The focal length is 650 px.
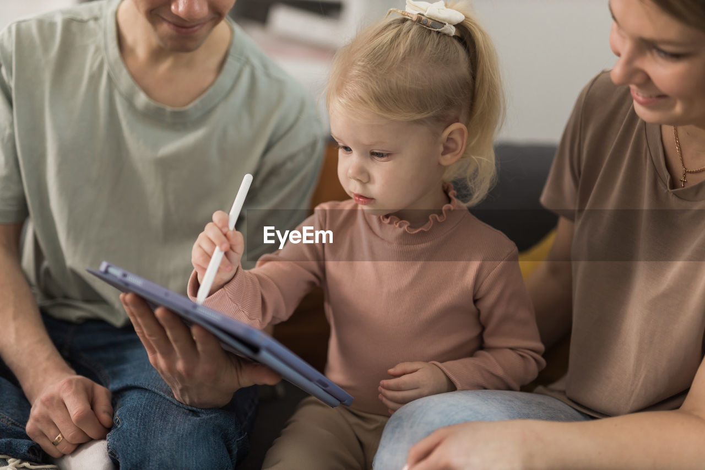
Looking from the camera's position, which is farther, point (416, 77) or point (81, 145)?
point (81, 145)

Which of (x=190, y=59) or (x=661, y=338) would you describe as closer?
(x=661, y=338)

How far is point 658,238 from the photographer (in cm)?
93

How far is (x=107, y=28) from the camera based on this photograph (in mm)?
1171

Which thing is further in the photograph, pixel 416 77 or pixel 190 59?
pixel 190 59

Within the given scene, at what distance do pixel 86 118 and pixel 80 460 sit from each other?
579 mm

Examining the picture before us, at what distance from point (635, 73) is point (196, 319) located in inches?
23.0

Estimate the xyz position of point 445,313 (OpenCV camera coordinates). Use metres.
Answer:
(0.14, 0.12, 1.01)

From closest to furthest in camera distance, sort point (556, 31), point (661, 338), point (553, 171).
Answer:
point (661, 338) → point (553, 171) → point (556, 31)

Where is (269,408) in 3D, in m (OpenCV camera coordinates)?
(-0.17, 0.35, 1.31)

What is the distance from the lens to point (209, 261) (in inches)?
35.1

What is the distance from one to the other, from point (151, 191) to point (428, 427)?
658 mm

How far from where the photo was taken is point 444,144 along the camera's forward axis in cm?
98

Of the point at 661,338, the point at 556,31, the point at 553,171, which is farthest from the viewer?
the point at 556,31

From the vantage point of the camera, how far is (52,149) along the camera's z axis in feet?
3.75

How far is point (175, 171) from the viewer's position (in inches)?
46.4

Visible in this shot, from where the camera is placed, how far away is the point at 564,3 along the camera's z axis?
2.27 m

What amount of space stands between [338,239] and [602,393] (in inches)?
18.4

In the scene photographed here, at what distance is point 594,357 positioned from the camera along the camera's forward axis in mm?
1003

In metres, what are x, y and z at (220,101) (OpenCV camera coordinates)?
(-0.24, -0.24, 1.19)

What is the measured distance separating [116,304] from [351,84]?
603 mm

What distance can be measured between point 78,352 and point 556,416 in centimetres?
82

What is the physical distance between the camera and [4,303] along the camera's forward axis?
3.59 feet
